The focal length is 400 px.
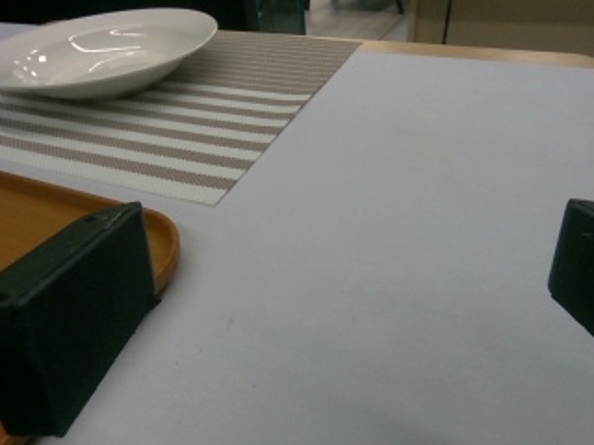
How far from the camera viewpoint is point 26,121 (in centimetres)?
34.5

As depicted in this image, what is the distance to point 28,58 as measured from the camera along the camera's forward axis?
0.40 m

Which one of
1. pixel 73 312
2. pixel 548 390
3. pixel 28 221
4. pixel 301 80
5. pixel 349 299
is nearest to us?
pixel 73 312

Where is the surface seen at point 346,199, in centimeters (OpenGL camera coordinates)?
(2.8, 1.3, -22.6)

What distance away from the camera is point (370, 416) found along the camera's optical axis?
0.13 m

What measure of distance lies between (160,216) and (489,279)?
159 millimetres

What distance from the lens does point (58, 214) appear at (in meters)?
0.23

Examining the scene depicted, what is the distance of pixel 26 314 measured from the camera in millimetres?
59

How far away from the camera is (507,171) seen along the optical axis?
232 millimetres

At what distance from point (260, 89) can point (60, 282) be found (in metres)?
0.31

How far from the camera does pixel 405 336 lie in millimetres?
155

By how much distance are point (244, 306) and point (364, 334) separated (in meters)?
0.05

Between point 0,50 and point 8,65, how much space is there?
2.9cm

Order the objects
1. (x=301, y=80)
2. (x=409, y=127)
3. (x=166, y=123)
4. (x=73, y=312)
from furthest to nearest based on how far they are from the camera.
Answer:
(x=301, y=80), (x=166, y=123), (x=409, y=127), (x=73, y=312)

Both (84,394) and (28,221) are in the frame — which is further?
(28,221)

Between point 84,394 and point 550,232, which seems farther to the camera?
point 550,232

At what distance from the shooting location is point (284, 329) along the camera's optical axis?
16.4 centimetres

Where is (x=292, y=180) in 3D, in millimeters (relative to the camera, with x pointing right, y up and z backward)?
(-2, 25, -245)

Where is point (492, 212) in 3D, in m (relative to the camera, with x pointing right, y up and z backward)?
(0.103, 0.005, -0.206)

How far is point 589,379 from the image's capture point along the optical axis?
134 mm

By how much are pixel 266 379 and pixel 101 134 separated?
9.79 inches

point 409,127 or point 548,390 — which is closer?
point 548,390
